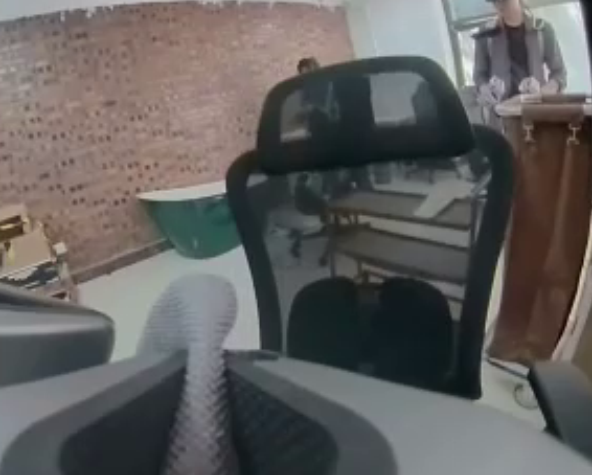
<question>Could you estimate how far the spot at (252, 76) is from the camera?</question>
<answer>3.17m</answer>
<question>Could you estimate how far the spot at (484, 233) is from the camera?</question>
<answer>0.53m</answer>
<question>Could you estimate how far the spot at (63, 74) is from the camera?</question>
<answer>1.88m</answer>
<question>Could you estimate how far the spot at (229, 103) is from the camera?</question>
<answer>3.04m</answer>
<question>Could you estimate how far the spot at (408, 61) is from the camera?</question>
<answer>0.45m</answer>
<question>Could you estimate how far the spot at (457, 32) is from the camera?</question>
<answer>3.40m</answer>
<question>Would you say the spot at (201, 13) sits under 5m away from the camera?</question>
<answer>yes</answer>
